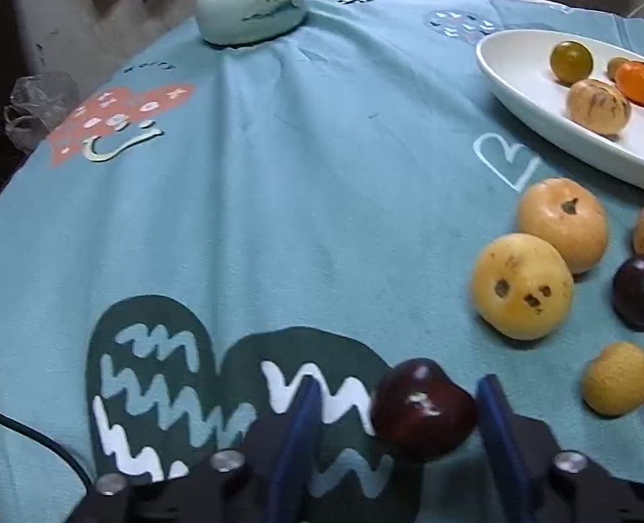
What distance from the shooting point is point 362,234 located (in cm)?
18.4

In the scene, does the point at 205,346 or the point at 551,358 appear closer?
the point at 551,358

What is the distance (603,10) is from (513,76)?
3.271 ft

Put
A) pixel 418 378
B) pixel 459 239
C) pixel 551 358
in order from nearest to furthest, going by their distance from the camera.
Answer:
pixel 418 378 → pixel 551 358 → pixel 459 239

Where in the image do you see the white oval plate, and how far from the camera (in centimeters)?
(530, 59), 29.0 centimeters

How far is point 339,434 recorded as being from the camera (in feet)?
0.40

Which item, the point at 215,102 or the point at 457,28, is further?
the point at 457,28

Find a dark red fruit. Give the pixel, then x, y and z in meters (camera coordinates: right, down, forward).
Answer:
(424, 420), at (0.027, 0.043, 0.101)

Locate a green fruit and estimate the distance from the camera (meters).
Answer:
(571, 60), 0.253 meters

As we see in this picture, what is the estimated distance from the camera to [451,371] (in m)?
0.13

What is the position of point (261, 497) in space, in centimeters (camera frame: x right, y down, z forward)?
(-1.4, 4.6, 7.1)

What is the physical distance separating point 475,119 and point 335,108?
0.10m

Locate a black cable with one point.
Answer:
[1,420]

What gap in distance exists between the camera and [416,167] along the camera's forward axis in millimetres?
216

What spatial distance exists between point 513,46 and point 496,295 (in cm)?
27.2

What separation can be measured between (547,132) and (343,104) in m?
0.14

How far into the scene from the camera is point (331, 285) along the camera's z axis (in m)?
0.17

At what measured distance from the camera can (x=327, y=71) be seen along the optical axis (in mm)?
322

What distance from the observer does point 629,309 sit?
0.13 m

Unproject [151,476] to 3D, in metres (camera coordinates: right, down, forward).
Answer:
(-0.062, 0.071, 0.117)

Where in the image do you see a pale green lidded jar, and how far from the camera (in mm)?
(252, 2), 379 mm

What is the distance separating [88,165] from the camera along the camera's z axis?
262 mm
